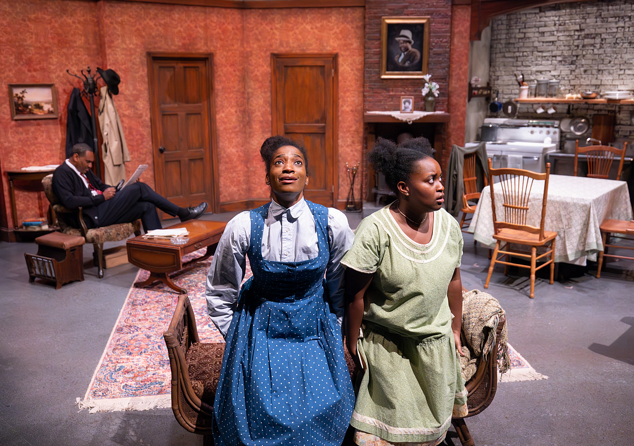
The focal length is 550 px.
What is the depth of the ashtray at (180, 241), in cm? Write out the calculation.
Opposite edges: (170, 241), (189, 239)
Physical span ~ 15.5 cm
Span in pixels = sqrt((189 - 170)**2 + (241 - 239)**2) = 19 px
Depth = focal length * physical span / span in pixels = 550 * 15.5 / 19 = 448.7 cm
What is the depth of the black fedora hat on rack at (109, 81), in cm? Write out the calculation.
Opposite edges: (98, 67), (115, 94)
Physical span ~ 37.7 cm
Span in pixels = sqrt((115 - 98)**2 + (94 - 67)**2) = 32 px
Depth = focal length * physical span / span in pixels = 550 * 37.7 / 32 = 648.0 cm
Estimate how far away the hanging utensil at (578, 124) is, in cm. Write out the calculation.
Opposite edges: (570, 125), (589, 125)
Physical span ~ 28.8 cm
Span in pixels = 589 - 570 = 19 px
Depth = focal length * physical span / span in pixels = 550 * 28.8 / 19 = 833.7 cm
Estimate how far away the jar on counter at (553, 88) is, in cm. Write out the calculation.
Opposite edges: (554, 79), (552, 97)
Physical span ~ 27.1 cm
Span in pixels = sqrt((554 - 552)**2 + (97 - 79)**2) = 18 px
Depth = focal length * physical span / span in pixels = 550 * 27.1 / 18 = 828.1 cm
